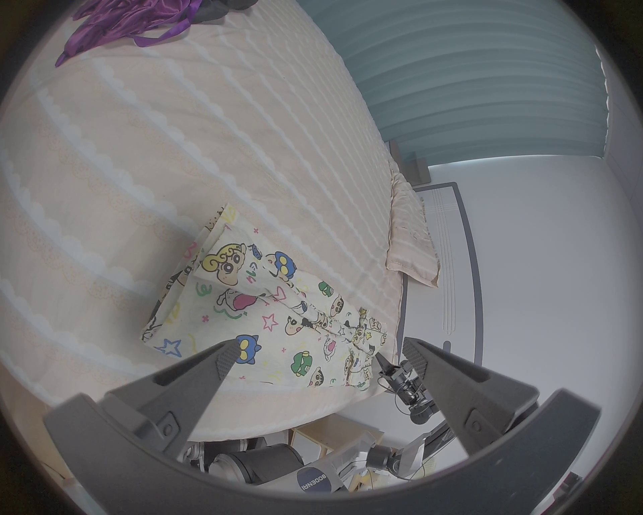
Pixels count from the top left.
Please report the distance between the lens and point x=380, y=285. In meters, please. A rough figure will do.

0.64 meters.

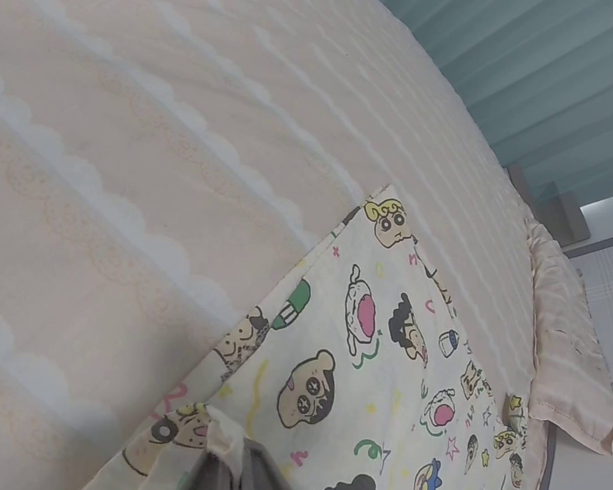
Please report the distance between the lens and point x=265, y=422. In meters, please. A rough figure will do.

0.12 meters.

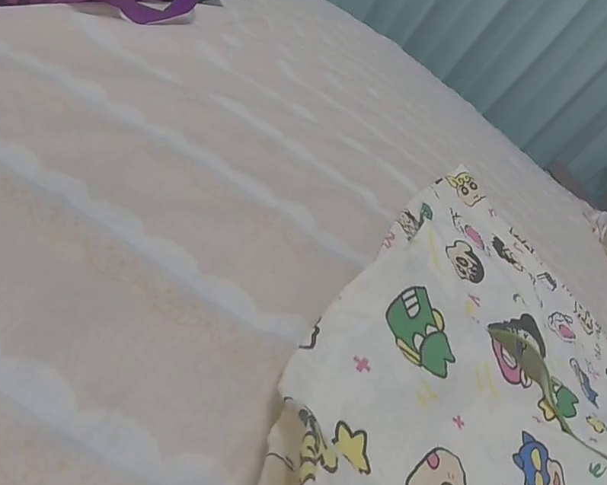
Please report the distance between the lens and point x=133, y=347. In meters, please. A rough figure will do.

0.12 meters.

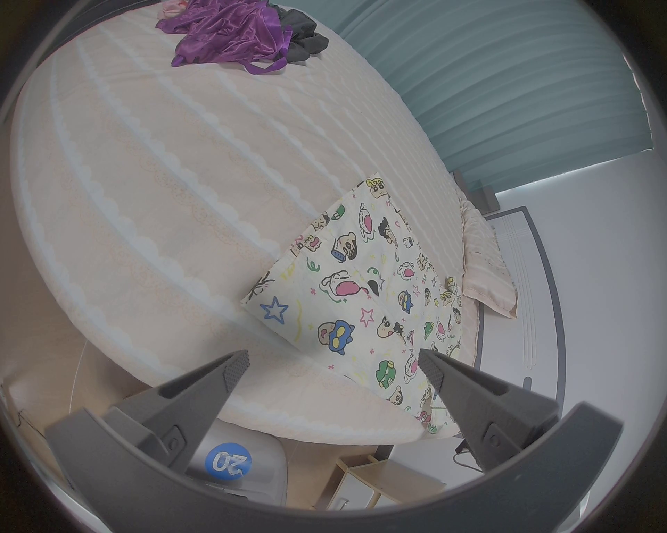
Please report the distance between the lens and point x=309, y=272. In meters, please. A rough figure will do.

0.20 meters.

